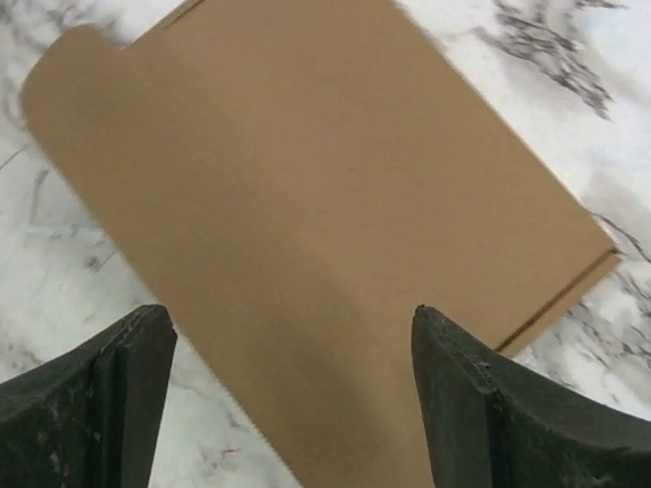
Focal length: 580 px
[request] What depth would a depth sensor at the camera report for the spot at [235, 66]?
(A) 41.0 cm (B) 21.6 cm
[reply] B
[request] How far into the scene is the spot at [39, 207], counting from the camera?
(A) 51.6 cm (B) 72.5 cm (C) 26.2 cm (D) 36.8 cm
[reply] C
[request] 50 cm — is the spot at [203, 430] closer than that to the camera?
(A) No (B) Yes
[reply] B
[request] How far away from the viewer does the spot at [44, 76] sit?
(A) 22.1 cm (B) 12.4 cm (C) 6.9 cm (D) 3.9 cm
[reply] A
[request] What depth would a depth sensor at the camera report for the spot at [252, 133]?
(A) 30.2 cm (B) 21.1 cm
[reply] B
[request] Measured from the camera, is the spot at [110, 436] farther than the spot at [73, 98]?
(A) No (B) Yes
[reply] A
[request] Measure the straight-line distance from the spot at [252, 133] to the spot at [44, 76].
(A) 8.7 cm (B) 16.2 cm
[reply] A
